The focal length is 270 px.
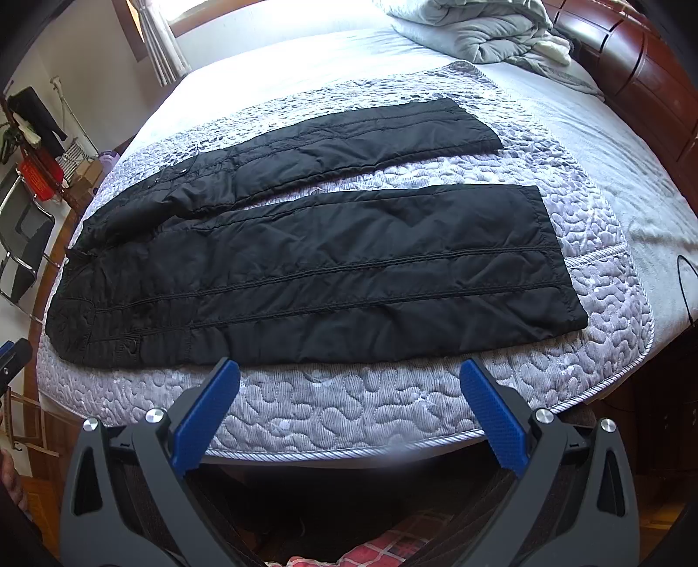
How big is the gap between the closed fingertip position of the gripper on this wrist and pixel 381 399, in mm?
122

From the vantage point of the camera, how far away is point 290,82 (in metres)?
0.632

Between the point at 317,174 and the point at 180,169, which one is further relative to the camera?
the point at 180,169

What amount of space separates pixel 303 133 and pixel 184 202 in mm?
239

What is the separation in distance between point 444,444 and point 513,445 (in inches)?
6.59

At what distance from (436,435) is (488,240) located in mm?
211

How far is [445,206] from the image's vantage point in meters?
0.296

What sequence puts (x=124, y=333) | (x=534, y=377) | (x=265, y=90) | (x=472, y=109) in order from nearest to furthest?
(x=534, y=377), (x=124, y=333), (x=472, y=109), (x=265, y=90)

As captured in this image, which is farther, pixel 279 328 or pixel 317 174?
pixel 317 174

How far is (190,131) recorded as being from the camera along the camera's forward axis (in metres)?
0.576

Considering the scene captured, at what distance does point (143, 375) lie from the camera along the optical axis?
0.250 meters

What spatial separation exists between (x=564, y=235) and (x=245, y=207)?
45.2 cm

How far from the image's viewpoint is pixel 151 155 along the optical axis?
1.803 feet

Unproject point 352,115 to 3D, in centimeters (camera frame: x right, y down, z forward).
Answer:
(0.2, -32.1, 42.9)

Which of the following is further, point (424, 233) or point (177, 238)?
point (177, 238)

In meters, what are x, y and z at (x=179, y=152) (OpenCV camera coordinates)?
(-0.436, -0.340, 0.510)

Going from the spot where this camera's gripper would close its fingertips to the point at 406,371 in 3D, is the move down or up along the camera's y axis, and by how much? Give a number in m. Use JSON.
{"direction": "down", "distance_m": 0.042}

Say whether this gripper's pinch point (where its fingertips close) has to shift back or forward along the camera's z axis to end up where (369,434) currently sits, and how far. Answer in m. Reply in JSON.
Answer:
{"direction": "forward", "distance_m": 0.086}

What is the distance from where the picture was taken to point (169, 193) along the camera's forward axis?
375mm

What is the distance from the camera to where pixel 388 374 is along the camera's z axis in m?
0.238

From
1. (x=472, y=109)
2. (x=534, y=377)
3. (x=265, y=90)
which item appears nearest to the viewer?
(x=534, y=377)

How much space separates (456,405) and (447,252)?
15.6 centimetres

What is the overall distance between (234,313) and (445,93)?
0.622 metres

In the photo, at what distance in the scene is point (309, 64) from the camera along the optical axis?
2.298ft

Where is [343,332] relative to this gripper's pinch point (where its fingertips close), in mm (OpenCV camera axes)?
(-9, 7, 124)

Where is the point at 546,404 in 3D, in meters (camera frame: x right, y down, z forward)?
(0.195, 0.118, 0.195)

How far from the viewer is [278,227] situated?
31.8 cm
